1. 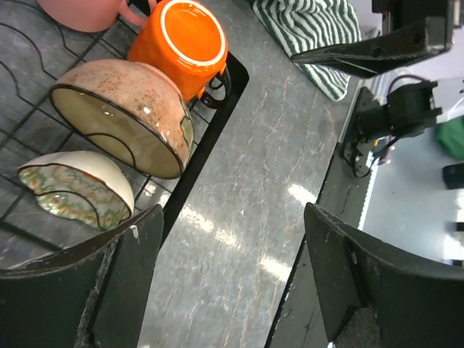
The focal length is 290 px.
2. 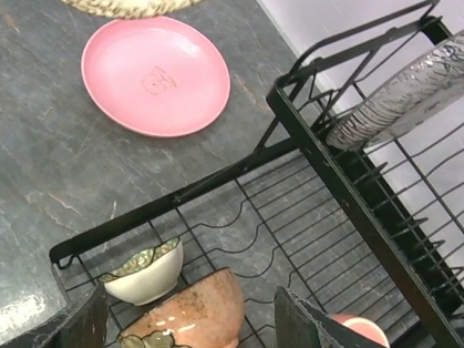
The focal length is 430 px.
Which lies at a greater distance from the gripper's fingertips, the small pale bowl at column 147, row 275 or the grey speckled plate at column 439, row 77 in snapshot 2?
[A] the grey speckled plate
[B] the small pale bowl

[B]

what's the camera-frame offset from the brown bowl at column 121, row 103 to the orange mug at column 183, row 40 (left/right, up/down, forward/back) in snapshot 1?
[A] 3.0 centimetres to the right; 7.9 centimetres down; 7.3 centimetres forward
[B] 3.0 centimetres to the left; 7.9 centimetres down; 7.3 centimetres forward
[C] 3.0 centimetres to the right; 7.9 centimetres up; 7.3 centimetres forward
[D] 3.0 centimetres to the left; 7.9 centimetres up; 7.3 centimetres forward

[C]

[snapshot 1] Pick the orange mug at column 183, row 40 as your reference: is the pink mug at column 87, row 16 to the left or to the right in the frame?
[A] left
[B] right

[A]

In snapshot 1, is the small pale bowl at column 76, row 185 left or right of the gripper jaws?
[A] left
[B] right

[A]

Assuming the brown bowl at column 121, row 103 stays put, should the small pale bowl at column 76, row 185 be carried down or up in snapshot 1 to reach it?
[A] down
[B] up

[B]

